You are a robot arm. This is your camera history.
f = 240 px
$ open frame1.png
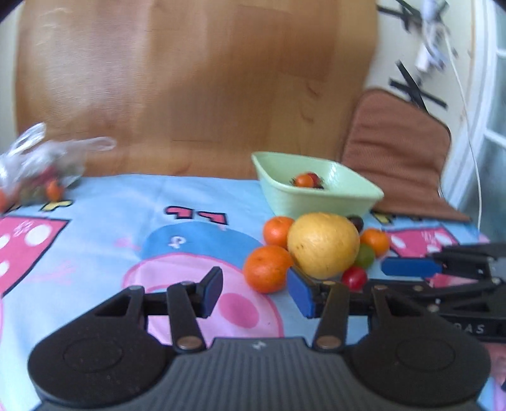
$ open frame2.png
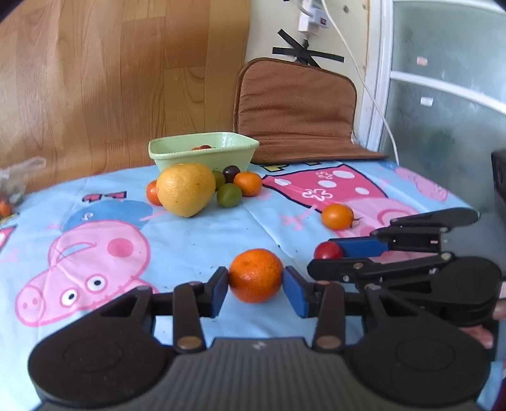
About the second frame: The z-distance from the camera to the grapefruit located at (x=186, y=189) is 224 mm.
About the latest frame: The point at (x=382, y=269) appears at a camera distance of 125 mm.
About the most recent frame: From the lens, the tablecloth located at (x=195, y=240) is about 225 mm away.
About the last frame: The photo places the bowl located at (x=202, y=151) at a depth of 307 mm.
